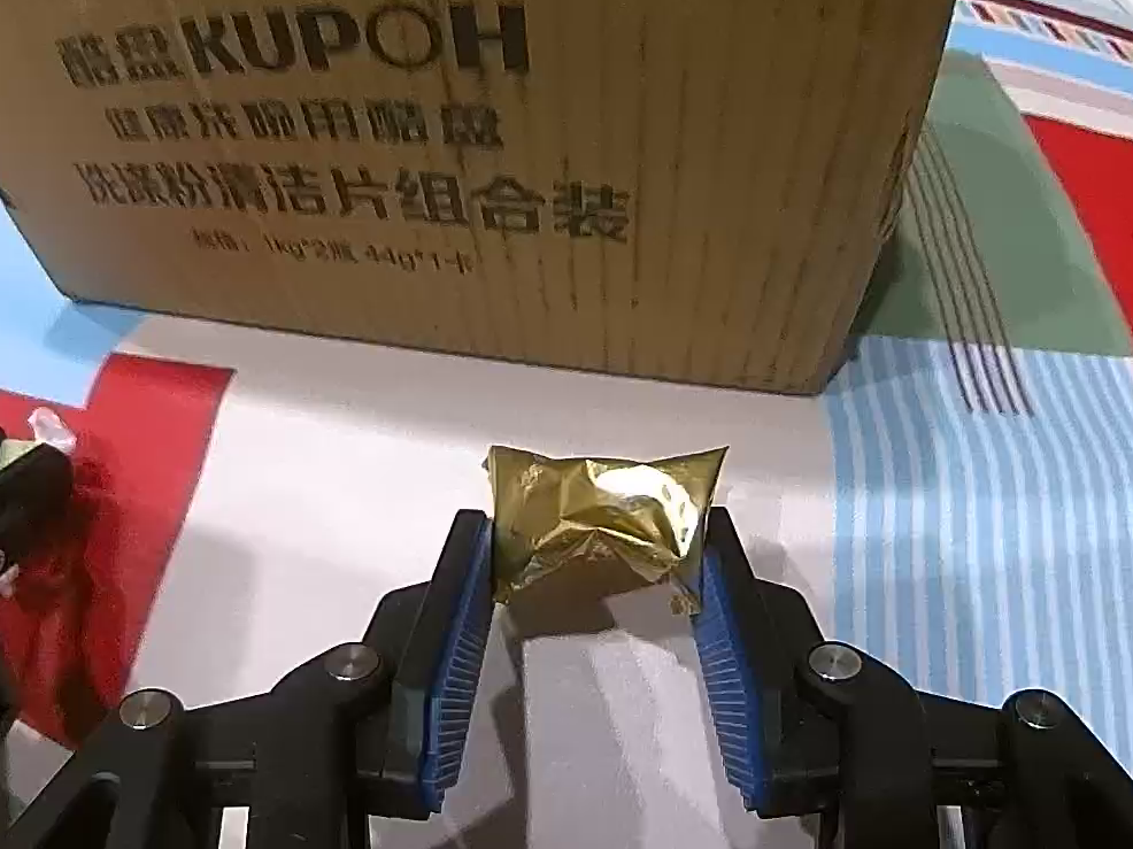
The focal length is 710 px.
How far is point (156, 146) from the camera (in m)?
0.13
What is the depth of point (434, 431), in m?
0.16
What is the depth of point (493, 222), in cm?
13.1
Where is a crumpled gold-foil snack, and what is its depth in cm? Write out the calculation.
Pixel: (598, 518)
Opposite edges: (494, 524), (700, 527)
Size in pixels = sqrt((700 - 494)**2 + (527 - 524)**2) = 206 px
Real size ~ 3.4 cm
Distance from the camera = focal length * real size / size in pixels = 710 * 3.4 / 206 = 11.7 cm
